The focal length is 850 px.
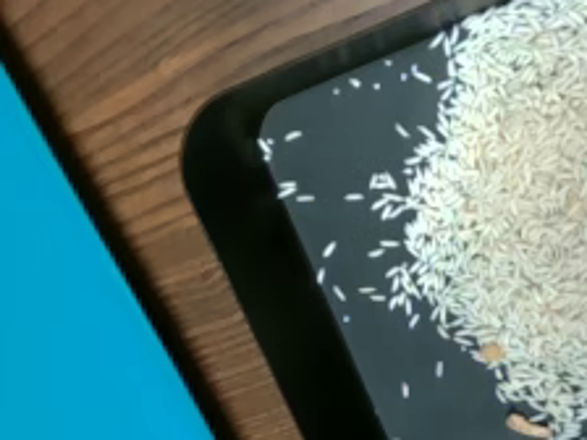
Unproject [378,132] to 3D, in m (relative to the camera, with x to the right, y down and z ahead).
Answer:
(0.029, -0.028, 0.283)

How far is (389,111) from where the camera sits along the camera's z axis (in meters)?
0.280

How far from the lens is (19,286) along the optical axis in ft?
1.153

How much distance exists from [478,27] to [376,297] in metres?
0.098

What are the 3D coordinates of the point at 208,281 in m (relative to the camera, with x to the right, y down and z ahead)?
(-0.032, 0.024, 0.324)

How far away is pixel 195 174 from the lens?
286mm

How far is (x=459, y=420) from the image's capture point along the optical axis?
11.98 inches

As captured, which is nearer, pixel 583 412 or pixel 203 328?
pixel 583 412

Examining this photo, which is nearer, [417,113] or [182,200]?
[417,113]

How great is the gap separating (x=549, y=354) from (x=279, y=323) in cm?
9.4

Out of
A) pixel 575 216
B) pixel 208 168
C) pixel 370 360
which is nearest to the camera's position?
pixel 575 216

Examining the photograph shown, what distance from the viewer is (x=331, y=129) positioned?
11.34 inches

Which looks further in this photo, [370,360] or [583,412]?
[370,360]

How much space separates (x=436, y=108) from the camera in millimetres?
274

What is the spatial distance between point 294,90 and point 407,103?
0.038 meters

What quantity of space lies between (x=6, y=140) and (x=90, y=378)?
0.333ft

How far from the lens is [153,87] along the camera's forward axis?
1.011ft

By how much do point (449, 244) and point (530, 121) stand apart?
0.050 m

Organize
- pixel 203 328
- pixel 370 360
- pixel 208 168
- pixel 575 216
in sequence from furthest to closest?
pixel 203 328, pixel 370 360, pixel 208 168, pixel 575 216

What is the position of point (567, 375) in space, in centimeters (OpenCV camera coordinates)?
(9.5, 5.4, 28.6)

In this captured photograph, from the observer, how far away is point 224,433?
1.125 ft

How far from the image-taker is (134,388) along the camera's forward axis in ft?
1.144
